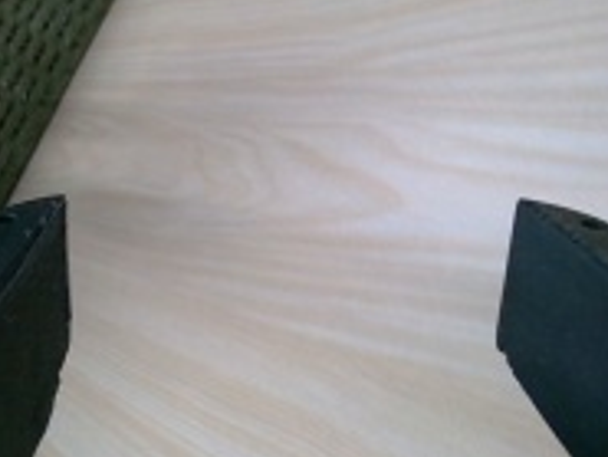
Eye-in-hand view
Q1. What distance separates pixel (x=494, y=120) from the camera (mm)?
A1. 230

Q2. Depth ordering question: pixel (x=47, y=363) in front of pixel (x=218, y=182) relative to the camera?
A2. Yes.

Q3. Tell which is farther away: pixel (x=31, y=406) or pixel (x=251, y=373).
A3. pixel (x=251, y=373)

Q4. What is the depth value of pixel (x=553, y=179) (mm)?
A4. 209

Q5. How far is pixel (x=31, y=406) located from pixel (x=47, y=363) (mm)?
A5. 7

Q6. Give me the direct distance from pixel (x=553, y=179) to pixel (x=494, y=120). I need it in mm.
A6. 31

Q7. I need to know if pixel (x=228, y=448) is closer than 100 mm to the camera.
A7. No.

